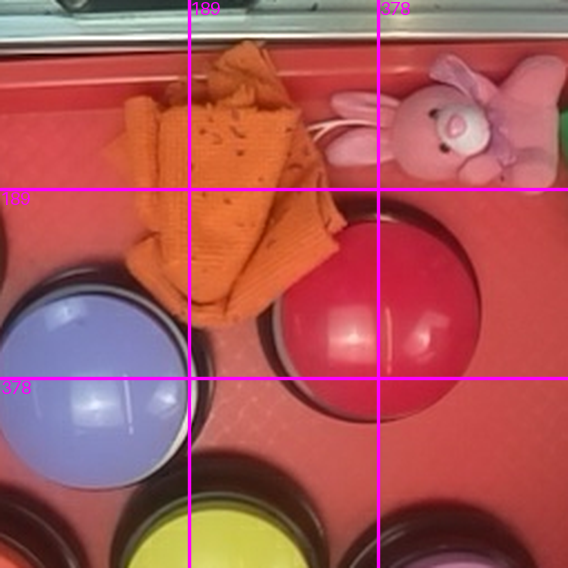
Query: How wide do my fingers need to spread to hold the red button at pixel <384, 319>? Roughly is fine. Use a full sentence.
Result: To grasp the red button at pixel <384, 319>, the gripper must open about 79 mm.
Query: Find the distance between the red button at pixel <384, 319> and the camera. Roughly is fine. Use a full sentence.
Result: Looking through the camera, the red button at pixel <384, 319> is about 266 mm away.
